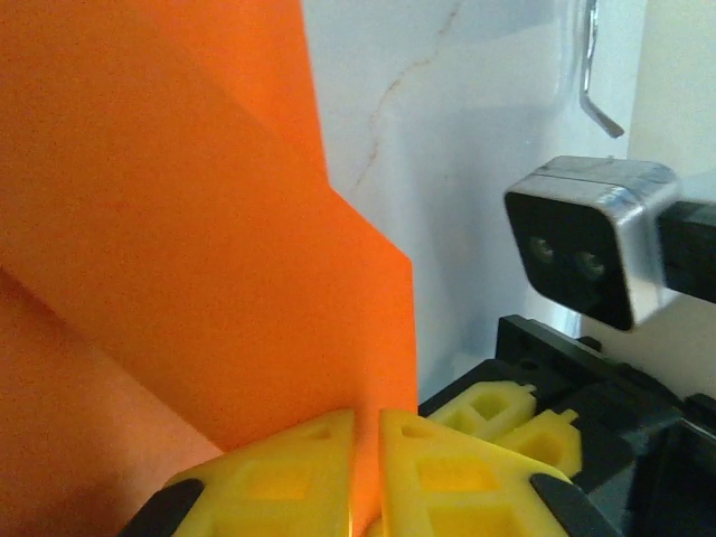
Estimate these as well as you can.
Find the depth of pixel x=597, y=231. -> ~11.3 cm
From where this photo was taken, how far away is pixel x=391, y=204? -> ~12.4 cm
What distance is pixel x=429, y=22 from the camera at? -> ~12.8 cm
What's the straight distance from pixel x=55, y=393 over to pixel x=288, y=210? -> ~4.3 cm
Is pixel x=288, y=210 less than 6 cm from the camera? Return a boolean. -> false
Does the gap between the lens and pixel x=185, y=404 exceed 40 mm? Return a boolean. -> true
